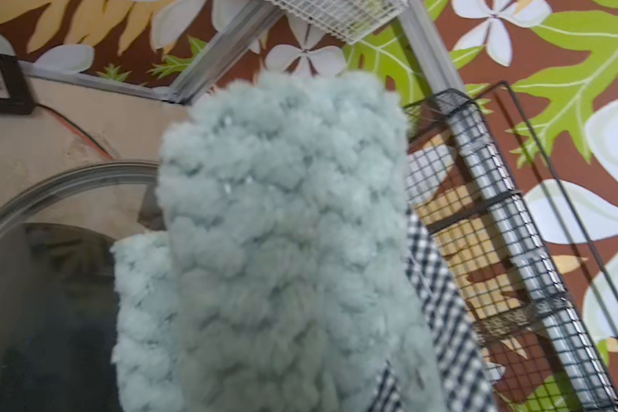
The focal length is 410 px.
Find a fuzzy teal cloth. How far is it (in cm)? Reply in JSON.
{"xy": [268, 315], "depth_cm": 6.5}
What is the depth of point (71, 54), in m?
0.60
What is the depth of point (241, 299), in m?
0.06
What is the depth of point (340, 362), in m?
0.07
